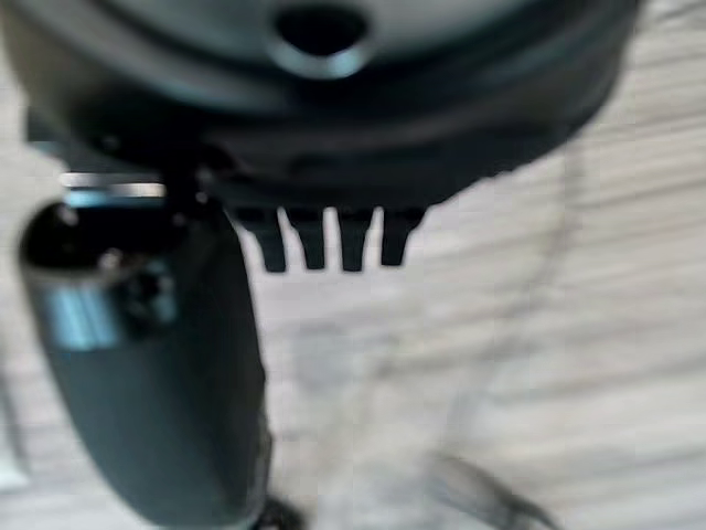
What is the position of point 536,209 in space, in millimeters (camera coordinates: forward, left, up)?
(582, -322, 117)

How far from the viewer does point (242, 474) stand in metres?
0.079

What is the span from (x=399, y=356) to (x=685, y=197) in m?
0.542

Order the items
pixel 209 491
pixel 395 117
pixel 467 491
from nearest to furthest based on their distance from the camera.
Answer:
pixel 395 117
pixel 209 491
pixel 467 491

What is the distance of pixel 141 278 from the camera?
0.051 m

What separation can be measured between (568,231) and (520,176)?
12.7 cm

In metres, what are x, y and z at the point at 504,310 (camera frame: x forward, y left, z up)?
(0.549, -0.251, -0.057)

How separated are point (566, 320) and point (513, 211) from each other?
0.661 feet

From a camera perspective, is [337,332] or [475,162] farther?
[337,332]

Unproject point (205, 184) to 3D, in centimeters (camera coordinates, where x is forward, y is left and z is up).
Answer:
(6.2, 2.7, 1.7)

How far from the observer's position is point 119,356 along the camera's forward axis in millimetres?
51

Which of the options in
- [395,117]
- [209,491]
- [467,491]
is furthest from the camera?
[467,491]

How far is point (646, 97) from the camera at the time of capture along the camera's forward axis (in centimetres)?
60.0

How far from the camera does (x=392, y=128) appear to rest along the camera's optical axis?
0.163 ft

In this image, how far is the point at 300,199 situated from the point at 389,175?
21 millimetres

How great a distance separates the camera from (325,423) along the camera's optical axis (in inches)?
21.47

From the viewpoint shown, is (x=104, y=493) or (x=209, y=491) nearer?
(x=209, y=491)

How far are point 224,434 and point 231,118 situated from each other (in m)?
0.061

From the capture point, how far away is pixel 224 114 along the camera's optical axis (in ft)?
0.150

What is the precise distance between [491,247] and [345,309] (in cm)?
27.5

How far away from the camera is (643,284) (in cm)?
52.5

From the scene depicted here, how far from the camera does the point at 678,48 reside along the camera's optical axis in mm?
613

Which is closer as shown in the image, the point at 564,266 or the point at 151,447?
the point at 151,447
